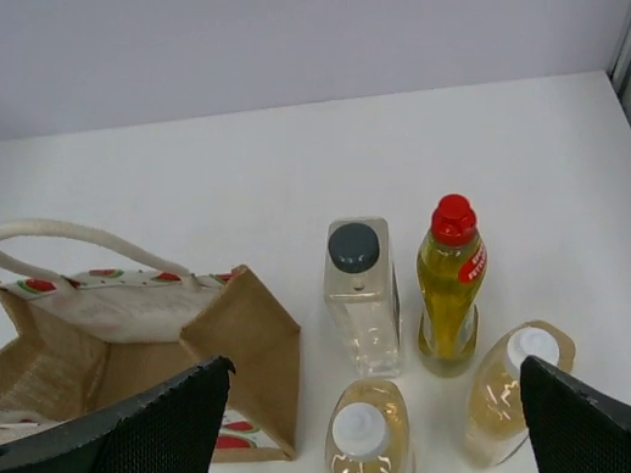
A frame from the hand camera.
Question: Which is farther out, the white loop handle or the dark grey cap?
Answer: It would be the dark grey cap.

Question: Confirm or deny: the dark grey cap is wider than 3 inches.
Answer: No.

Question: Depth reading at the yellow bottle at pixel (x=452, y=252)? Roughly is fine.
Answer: Depth: 13 inches.

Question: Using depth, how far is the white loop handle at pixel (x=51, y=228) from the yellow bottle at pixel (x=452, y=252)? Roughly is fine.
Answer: That's roughly 9 inches.

